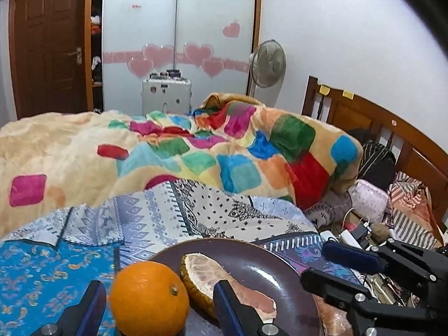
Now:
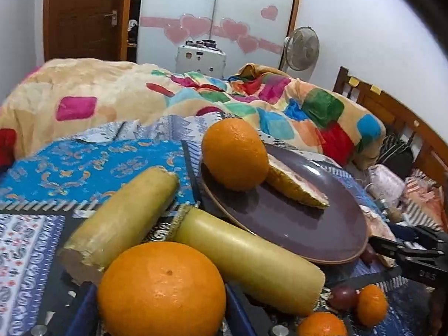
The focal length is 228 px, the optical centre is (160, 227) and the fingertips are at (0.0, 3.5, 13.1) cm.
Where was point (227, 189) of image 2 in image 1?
out of view
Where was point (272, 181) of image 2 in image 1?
[203, 310]
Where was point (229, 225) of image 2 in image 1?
out of view
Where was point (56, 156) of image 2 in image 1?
out of view
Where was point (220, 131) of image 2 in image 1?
[125, 282]
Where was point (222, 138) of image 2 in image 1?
[126, 291]
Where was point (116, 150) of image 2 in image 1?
[49, 277]
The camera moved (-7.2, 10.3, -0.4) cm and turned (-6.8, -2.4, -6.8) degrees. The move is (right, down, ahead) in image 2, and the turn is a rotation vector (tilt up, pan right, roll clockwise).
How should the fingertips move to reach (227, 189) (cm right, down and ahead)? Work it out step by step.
Match in image 1: out of view, so can't triangulate
Estimated depth: about 19.9 cm
Right of the camera: about 6.0 cm
Down from the camera: about -3.4 cm
Offset = (right, down, depth) - fingertips = (6.0, -3.4, 19.9) - (0.0, 3.5, 13.1) = (6.0, -6.9, 6.8) cm
Would closing now pinch that exact spot? no
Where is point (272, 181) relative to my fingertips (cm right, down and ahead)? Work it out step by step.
Match in image 1: (203, 310)
Lens distortion: too large to triangulate
Estimated depth: about 21.0 cm
Right of the camera: about 11.5 cm
Down from the camera: about -4.7 cm
Offset = (right, down, depth) - fingertips = (11.5, -4.7, 21.0) - (0.0, 3.5, 13.1) = (11.5, -8.2, 7.9) cm
Would closing now pinch that exact spot? no
